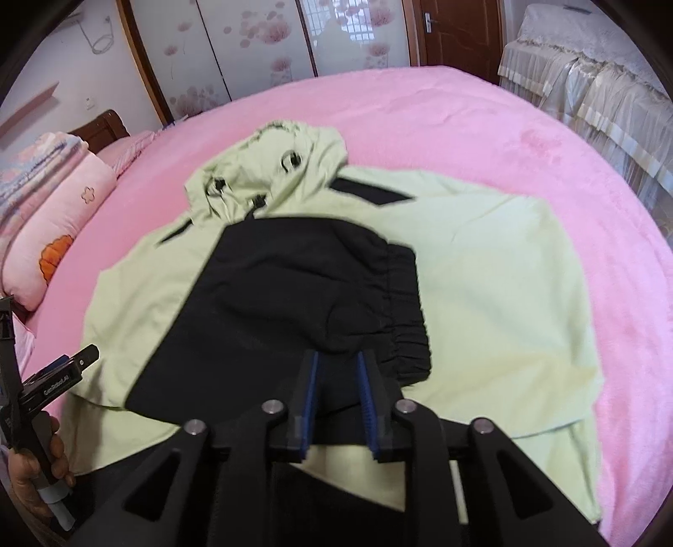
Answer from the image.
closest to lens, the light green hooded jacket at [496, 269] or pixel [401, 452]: Pixel [401, 452].
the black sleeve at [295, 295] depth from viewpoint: 18.2cm.
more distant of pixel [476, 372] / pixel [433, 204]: Pixel [433, 204].
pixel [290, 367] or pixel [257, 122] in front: Pixel [290, 367].
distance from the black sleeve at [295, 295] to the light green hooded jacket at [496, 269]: 15.3cm.
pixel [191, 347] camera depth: 17.1cm.
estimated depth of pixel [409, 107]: 43.2cm.
